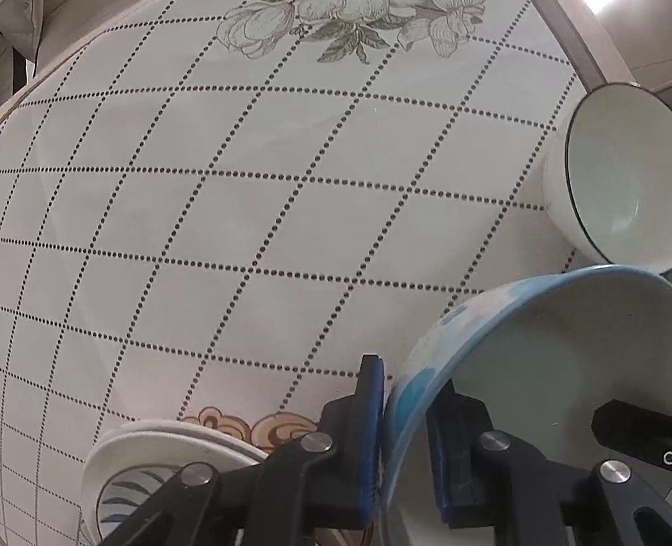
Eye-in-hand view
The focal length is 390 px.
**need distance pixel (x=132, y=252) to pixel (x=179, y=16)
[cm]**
17.4

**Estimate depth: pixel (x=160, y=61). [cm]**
23.2

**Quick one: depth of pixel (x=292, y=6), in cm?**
22.6

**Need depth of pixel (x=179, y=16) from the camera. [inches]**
9.0

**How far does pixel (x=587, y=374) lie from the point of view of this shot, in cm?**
12.9

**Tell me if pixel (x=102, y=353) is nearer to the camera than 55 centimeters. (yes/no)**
Yes

